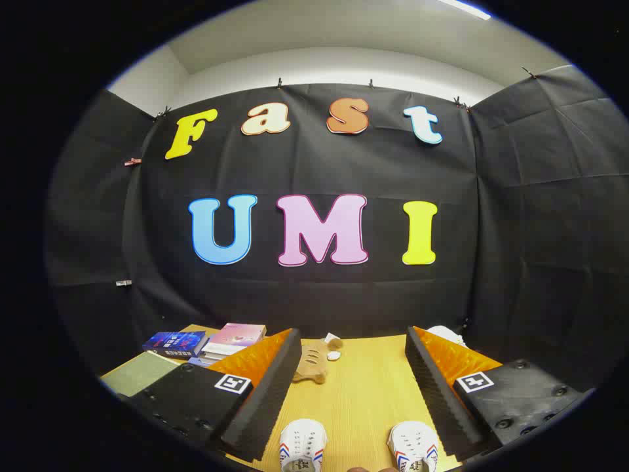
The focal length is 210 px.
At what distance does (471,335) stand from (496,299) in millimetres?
279

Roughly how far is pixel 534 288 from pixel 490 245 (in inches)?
12.78

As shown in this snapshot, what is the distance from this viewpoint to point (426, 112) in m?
0.792

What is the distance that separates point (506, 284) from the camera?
24.23 inches

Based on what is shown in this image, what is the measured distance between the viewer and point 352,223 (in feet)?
2.656

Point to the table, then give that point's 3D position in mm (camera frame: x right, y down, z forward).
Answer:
(359,393), at (86, 447, 389)

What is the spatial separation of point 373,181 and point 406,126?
37.5cm

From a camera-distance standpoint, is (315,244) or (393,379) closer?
(393,379)

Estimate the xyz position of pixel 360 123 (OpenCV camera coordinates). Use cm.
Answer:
(17.2, -56.6, 80.6)

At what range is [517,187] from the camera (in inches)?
22.10

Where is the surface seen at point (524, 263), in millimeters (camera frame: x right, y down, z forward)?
(804, 118, 531)

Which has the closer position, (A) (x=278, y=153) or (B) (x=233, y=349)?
(B) (x=233, y=349)

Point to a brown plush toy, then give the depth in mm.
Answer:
[313,362], 495 mm

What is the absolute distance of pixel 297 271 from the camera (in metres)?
0.822

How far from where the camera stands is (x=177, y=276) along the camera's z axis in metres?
0.884

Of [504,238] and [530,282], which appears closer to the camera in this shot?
[530,282]

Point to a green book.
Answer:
(139, 373)

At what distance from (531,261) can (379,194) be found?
70.3 centimetres

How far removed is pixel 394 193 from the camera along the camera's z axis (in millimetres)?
805

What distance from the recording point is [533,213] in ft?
1.616
